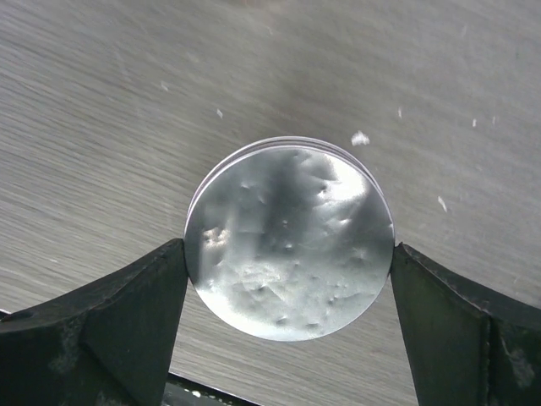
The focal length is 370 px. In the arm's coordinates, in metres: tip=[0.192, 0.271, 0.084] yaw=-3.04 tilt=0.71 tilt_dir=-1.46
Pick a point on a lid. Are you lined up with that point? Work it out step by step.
Lid: at (286, 211)
Where the gripper would land if lowered vertically: (289, 251)
Offset right in the image ≈ -0.001 m
Offset up in the image ≈ 0.018 m
Image right, in the arm's axes = (cos(yaw), sin(yaw)) = (cos(-3.04), sin(-3.04)) = (-0.995, -0.101)
Image up, in the arm's axes = (-sin(yaw), cos(yaw)) = (0.101, -0.995)
Move = offset right · image right + offset up · image up = -0.001 · (-0.995, -0.101) + 0.018 · (0.101, -0.995) = (0.003, -0.018) m
New position = tip + move = (0.192, 0.271) + (0.003, -0.018) = (0.195, 0.253) m
Distance to move = √(0.003² + (-0.018)²) = 0.018 m
Lined up (within 0.02 m)? 0.018 < 0.02, so yes
